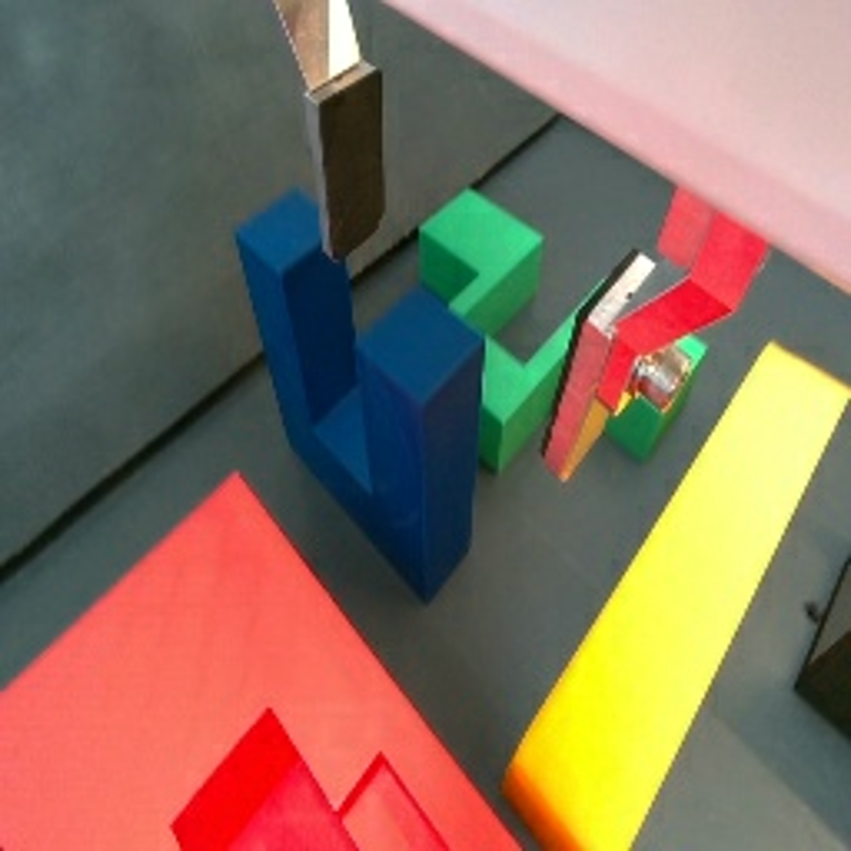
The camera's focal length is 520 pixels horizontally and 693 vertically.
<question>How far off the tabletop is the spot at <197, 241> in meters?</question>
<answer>0.051 m</answer>
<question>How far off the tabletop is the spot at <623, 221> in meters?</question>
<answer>0.000 m</answer>
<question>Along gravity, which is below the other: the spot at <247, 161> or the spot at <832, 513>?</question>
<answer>the spot at <832, 513></answer>
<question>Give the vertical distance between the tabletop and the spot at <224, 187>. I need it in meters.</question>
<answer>0.060 m</answer>
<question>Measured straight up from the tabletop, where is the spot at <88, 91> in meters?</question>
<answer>0.103 m</answer>
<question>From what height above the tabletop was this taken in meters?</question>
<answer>0.213 m</answer>
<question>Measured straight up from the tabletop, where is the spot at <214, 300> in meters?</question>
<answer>0.032 m</answer>
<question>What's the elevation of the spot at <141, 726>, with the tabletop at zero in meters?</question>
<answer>0.054 m</answer>
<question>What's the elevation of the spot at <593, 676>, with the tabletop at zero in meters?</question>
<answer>0.037 m</answer>
